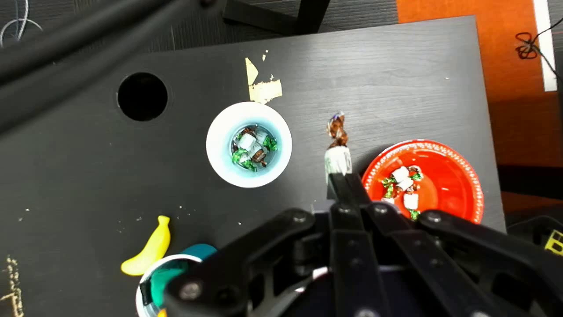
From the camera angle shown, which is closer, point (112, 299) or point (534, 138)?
point (112, 299)

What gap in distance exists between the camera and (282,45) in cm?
48.8

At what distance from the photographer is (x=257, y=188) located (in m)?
0.486

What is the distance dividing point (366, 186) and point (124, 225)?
1.162ft

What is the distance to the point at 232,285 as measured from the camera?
8.9cm

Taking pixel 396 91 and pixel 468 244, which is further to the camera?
pixel 396 91

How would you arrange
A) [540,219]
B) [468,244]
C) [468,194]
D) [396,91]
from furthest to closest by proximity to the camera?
[540,219], [396,91], [468,194], [468,244]

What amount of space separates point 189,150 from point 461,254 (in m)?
0.423

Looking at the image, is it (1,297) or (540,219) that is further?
(540,219)

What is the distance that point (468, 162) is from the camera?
506 mm

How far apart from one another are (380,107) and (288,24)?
0.806 metres

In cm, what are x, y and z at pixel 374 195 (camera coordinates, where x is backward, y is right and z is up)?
(-48.5, 13.7, -5.5)

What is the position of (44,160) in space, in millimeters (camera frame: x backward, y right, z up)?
(-470, -349, -2)

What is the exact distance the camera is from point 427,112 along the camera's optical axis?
0.502 meters

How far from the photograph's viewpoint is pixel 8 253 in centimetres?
46.9

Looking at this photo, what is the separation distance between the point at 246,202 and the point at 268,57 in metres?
0.221

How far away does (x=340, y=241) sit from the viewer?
0.326ft

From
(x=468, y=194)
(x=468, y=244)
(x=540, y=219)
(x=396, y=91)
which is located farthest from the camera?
(x=540, y=219)

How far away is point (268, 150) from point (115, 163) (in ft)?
0.745

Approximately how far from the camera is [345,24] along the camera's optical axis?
4.145ft

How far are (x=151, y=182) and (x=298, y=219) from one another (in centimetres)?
41.3

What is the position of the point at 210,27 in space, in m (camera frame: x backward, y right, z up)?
(-1.224, -0.279, 0.499)

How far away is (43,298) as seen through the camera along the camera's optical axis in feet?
1.545
